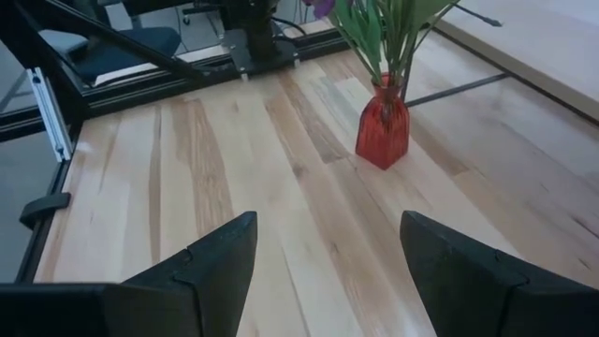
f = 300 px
**Give an estimate of the distance between the point at (377, 120) and the point at (499, 254). [cm] Reply in plain English.**
In the real scene, the point at (377, 120) and the point at (499, 254) are separated by 30.2 centimetres, point to point.

**Give an estimate of the distance between the point at (288, 103) and the point at (87, 115). [cm] Reply in plain English.**
In the real scene, the point at (288, 103) and the point at (87, 115) are separated by 37.3 centimetres, point to point.

**Give an estimate of the distance between the point at (40, 167) and the point at (447, 145). [cm] Reply in plain English.**
In the real scene, the point at (40, 167) and the point at (447, 145) are separated by 61.1 centimetres, point to point.

**The point at (455, 48) vs the point at (499, 254): is the first one nearer the camera?**
no

